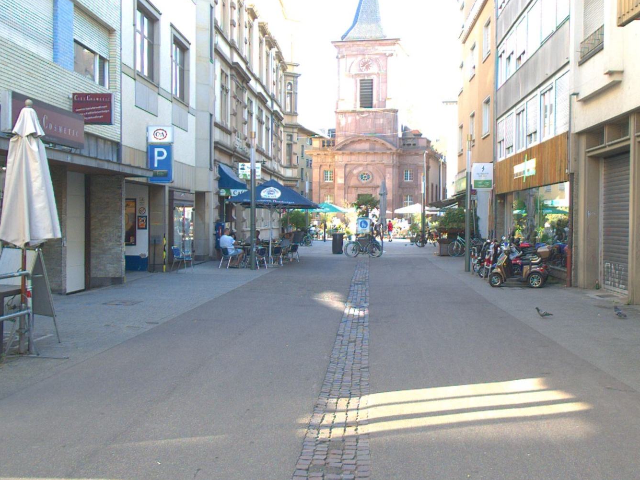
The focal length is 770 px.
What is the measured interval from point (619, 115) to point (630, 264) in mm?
3016

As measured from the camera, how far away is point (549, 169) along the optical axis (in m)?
21.5

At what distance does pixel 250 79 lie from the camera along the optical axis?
127 ft

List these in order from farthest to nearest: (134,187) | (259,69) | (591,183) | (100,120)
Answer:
(259,69) → (134,187) → (591,183) → (100,120)

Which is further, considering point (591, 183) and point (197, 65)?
point (197, 65)

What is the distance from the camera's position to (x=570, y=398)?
701cm

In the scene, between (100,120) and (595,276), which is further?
(595,276)

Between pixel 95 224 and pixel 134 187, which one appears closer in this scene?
pixel 95 224

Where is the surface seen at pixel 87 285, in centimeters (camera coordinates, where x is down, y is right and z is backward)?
(105, -568, -1932)

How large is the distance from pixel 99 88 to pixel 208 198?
12.7 metres

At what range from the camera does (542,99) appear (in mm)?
22789

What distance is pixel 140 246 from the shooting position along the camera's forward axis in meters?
24.2

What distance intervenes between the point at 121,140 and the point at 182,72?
329 inches

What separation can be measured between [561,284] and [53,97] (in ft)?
42.4

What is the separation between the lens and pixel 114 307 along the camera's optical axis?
14305mm

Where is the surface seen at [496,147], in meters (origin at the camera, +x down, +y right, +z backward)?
(-3.55, 7.11, -30.84)

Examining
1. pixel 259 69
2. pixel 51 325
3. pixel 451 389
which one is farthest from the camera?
pixel 259 69

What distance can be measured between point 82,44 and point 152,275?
7415 millimetres

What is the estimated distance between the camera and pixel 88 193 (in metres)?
19.2

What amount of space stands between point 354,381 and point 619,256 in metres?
11.4

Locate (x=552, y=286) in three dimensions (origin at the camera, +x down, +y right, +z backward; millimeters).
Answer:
(1125, 5948, -19521)

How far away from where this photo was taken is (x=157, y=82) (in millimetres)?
23148

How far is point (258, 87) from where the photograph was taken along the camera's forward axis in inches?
1719
